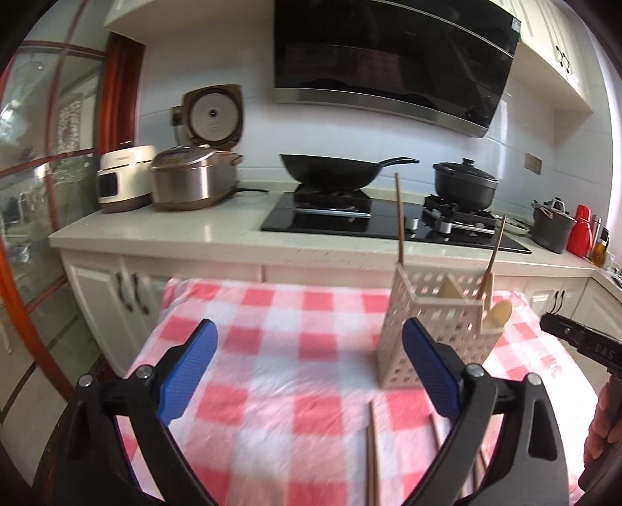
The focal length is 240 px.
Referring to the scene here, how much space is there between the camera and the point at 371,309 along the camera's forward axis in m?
0.42

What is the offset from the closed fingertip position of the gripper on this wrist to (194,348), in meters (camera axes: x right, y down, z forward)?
(-0.049, 0.005, -0.042)

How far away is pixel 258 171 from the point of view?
94.2 cm

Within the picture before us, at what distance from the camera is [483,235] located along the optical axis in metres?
0.60

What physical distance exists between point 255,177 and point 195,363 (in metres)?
0.96

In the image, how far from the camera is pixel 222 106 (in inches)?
28.53

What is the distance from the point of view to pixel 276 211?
2.027 ft

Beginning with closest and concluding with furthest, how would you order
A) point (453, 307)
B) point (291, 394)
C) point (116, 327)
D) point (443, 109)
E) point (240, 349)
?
point (453, 307)
point (291, 394)
point (240, 349)
point (116, 327)
point (443, 109)

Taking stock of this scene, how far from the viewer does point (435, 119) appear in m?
0.75

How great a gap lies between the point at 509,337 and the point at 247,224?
2.029ft

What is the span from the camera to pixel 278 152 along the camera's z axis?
91.0 cm

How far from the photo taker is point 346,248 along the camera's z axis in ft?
1.44

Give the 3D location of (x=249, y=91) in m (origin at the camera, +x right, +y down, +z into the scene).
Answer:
(-0.247, -0.674, 0.794)

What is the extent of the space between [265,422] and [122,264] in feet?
1.75

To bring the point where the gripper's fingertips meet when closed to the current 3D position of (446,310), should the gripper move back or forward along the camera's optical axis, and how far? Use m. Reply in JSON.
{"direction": "forward", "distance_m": 0.071}

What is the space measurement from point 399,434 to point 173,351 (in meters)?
0.26

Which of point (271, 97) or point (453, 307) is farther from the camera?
point (271, 97)

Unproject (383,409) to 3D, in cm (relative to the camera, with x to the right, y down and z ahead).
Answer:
(8.7, 18.3, 23.6)

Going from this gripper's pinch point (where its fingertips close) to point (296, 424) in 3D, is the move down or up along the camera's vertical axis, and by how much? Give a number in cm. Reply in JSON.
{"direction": "down", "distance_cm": 15.1}

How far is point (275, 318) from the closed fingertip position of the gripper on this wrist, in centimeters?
27.2

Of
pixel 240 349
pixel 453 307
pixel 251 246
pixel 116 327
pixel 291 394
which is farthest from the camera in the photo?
pixel 116 327

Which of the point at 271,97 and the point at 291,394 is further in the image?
the point at 271,97

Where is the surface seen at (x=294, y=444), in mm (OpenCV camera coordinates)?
(-16, 196, 194)

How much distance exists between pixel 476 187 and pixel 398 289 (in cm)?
56.8

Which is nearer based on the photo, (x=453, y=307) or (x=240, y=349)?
(x=453, y=307)

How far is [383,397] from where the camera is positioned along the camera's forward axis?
25.2cm

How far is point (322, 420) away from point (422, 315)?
159 mm
